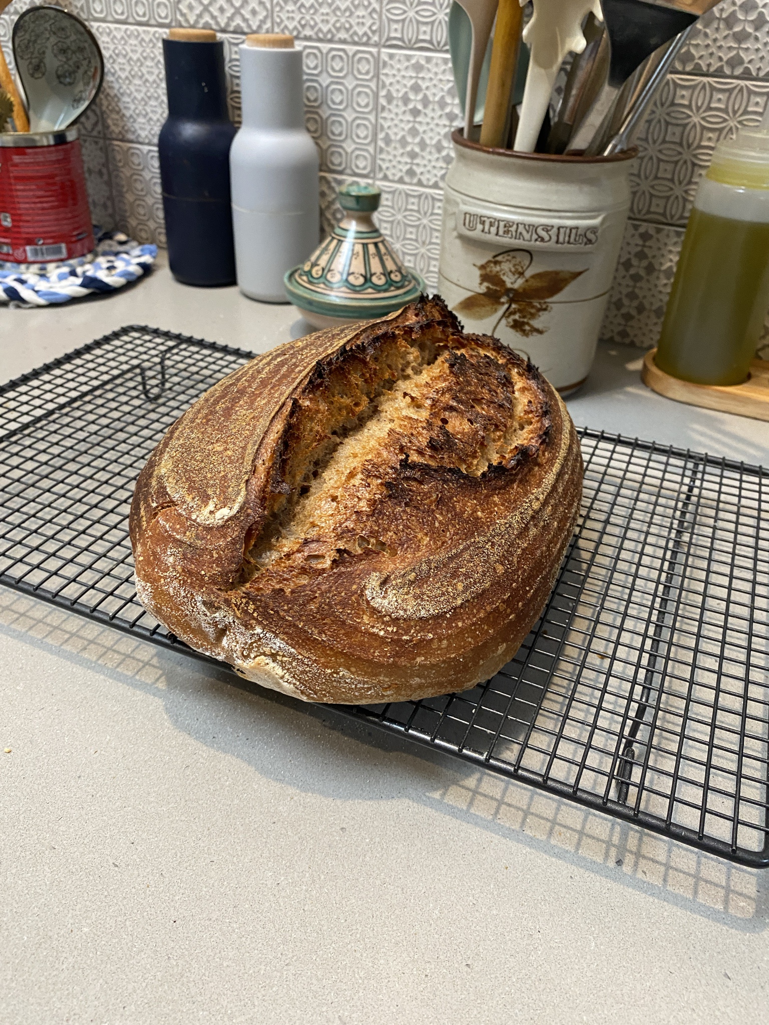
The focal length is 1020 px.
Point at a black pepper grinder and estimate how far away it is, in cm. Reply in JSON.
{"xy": [197, 160], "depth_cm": 81.0}
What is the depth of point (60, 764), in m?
0.460
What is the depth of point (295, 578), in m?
0.455
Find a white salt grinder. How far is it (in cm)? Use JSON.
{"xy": [273, 169], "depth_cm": 78.1}
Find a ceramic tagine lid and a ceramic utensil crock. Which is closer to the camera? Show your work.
Ceramic tagine lid: pixel (353, 269), depth ≈ 72.1 cm
Ceramic utensil crock: pixel (533, 250), depth ≈ 64.1 cm
Comparison: 64.1 < 72.1
Closer: ceramic utensil crock
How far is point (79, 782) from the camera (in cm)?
45.5
